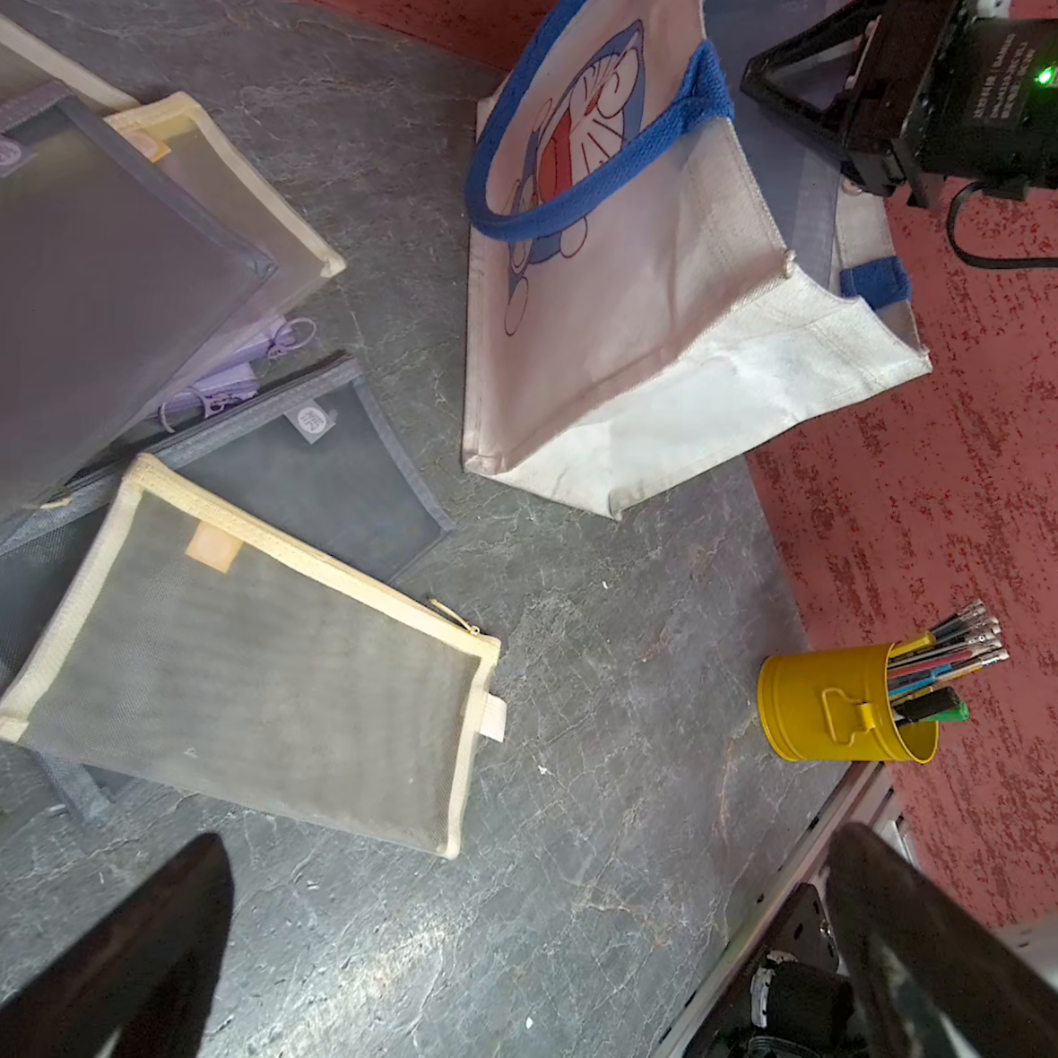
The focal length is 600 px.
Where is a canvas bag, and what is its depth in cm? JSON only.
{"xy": [654, 338], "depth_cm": 30.7}
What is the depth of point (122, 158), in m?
0.29
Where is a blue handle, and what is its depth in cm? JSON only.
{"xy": [702, 103], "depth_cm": 26.0}
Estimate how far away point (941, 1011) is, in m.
0.07
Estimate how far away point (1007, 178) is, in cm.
26.1
